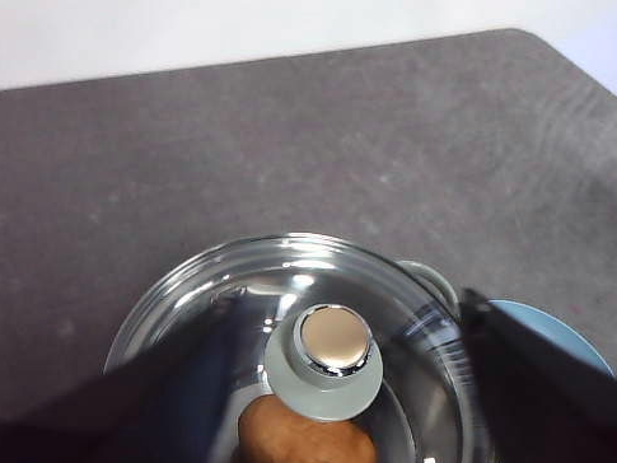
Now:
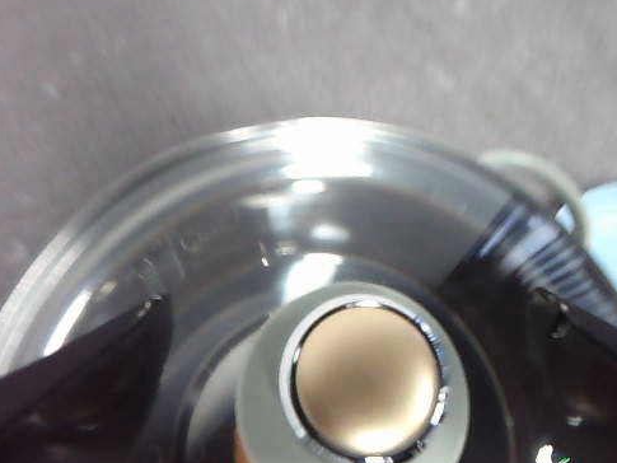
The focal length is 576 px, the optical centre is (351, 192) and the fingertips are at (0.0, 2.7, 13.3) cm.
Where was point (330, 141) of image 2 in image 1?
[308, 246]
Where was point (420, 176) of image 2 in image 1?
[363, 271]
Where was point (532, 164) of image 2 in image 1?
[429, 271]
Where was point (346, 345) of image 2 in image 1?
[326, 322]
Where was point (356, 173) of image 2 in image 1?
[324, 266]
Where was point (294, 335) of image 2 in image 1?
[299, 319]
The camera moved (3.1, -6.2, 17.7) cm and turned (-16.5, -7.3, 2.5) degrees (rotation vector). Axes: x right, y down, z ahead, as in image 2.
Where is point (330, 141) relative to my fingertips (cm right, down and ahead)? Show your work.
In image 1: (308, 246)
Lens distortion: small
With the camera's turn undone = (308, 246) rotated by (16.5, 7.3, -2.5) degrees = (381, 79)
Disparity in y = 79 − 141 = -62 px
Pixels from centre = 79 − 192 = -113 px
Depth = (focal length × move down − pixels from centre × move ahead) ÷ disparity = (576 × (-6.2) − (-113) × 17.7) ÷ (-62) = (-3571.2 − (-2000.1)) ÷ (-62) = -1571.1 ÷ (-62) = 25.3 cm
Right of the camera = (x − centre x) × depth ÷ focal length = (330 − 351) × 25.3 ÷ 576 = -0.9 cm
Down from the camera = (y − centre y) × depth ÷ focal length = (141 − 192) × 25.3 ÷ 576 = -2.2 cm
From the fingertips = (right, down, depth) − fingertips = (-0.9, -2.2, 25.3) − (0.0, 2.7, 13.3) = (-0.9, -4.9, 12.0) cm
Between the fingers? no
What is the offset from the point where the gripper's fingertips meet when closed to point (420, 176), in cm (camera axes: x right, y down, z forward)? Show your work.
In image 1: (363, 271)
Lens distortion: small
With the camera's turn undone = (363, 271) rotated by (16.5, 7.3, -2.5) degrees = (437, 101)
Disparity in y = 101 − 176 = -75 px
Pixels from centre = 101 − 192 = -91 px
Depth = (focal length × move down − pixels from centre × move ahead) ÷ disparity = (576 × (-6.2) − (-91) × 17.7) ÷ (-75) = (-3571.2 − (-1610.7)) ÷ (-75) = -1960.5 ÷ (-75) = 26.1 cm
Right of the camera = (x − centre x) × depth ÷ focal length = (420 − 351) × 26.1 ÷ 576 = 3.1 cm
Down from the camera = (y − centre y) × depth ÷ focal length = (176 − 192) × 26.1 ÷ 576 = -0.7 cm
From the fingertips = (right, down, depth) − fingertips = (3.1, -0.7, 26.1) − (0.0, 2.7, 13.3) = (3.1, -3.4, 12.8) cm
Between the fingers? no
